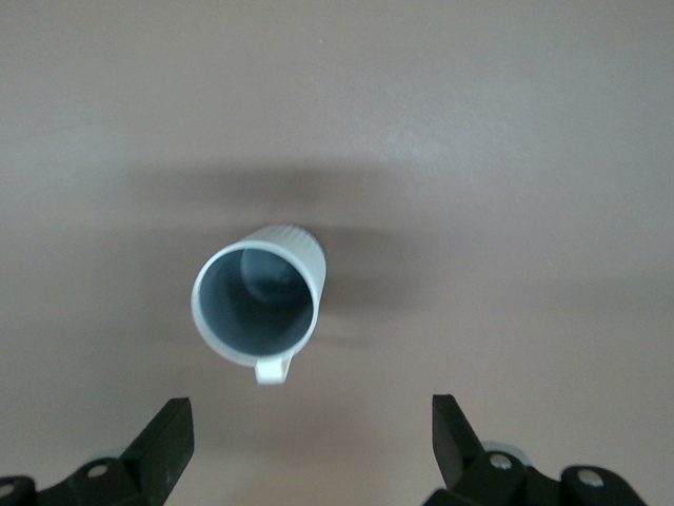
The camera's distance to the cup at (x=257, y=305) comes out to 14.2 inches.
In the comparison between pixel (x=532, y=361) and pixel (x=102, y=479), the closer to the camera is pixel (x=102, y=479).
Pixel (x=392, y=428) appears at a camera distance of 15.4 inches.
